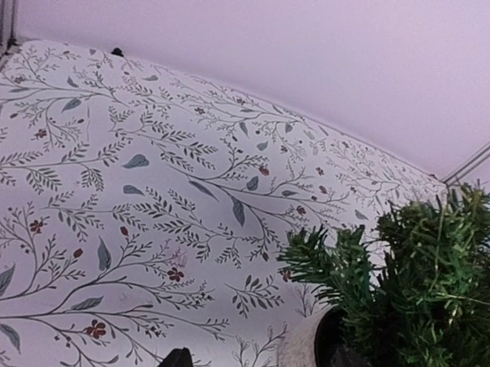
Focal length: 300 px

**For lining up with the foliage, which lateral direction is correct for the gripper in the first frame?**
Right.

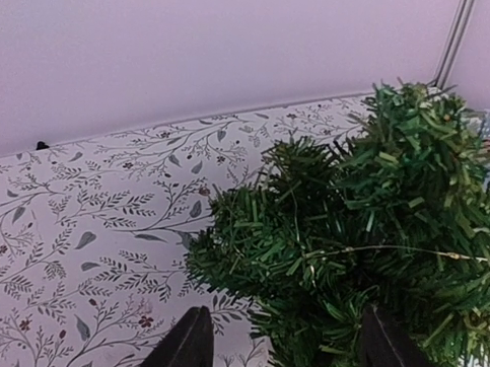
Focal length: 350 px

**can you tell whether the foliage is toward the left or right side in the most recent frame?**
Right.

